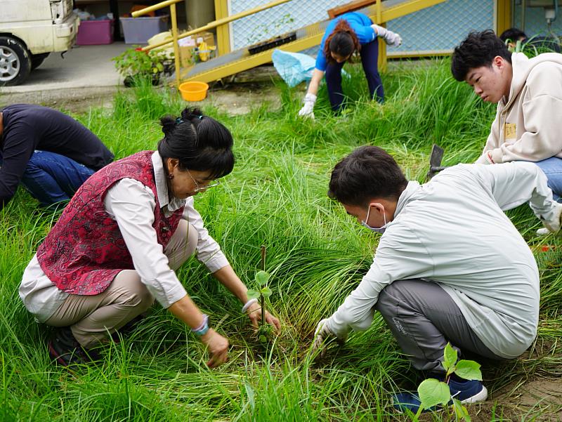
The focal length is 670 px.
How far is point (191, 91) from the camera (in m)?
6.645
